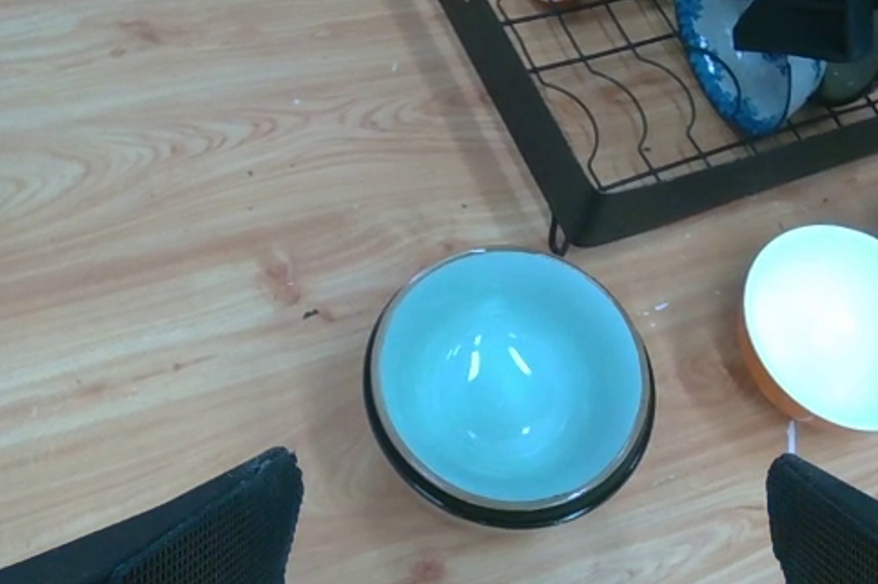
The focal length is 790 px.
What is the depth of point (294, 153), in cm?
44.2
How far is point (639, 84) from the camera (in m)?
0.51
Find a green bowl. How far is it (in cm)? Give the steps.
Pixel: (510, 376)
Edges: (365, 389), (652, 389)
Size in the image = 652 - 365 = 287 px
True size ~ 12.4 cm
Distance from the camera = focal length * true size / size in the image = 790 * 12.4 / 287 = 34.1 cm
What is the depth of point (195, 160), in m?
0.43
